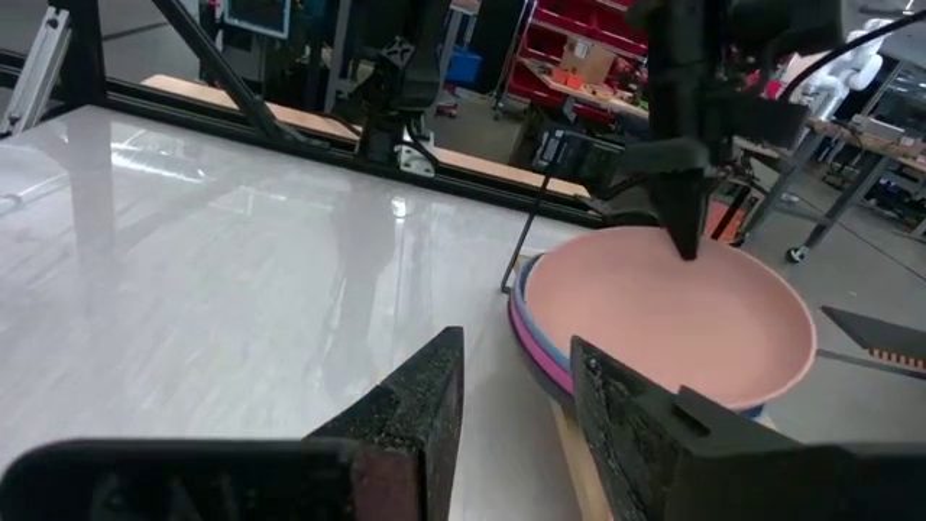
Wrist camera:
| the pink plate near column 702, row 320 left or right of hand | right |
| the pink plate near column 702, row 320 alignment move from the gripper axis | 17 centimeters right and 11 centimeters down |
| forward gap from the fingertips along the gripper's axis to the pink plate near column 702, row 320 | 23 centimeters |
